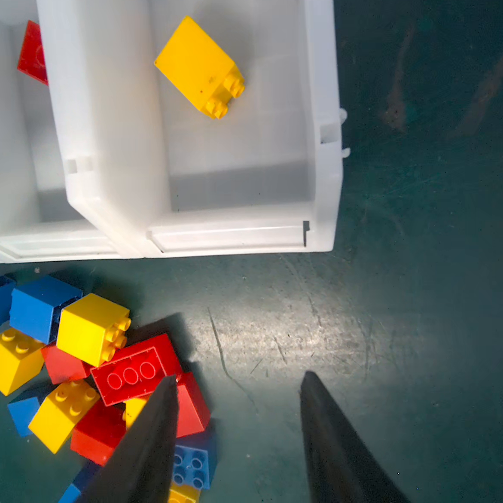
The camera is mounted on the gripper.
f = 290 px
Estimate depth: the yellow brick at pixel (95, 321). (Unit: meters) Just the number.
0.219
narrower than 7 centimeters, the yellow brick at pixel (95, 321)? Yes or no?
Yes
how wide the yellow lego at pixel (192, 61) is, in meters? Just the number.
0.032
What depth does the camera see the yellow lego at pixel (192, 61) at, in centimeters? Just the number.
16.8
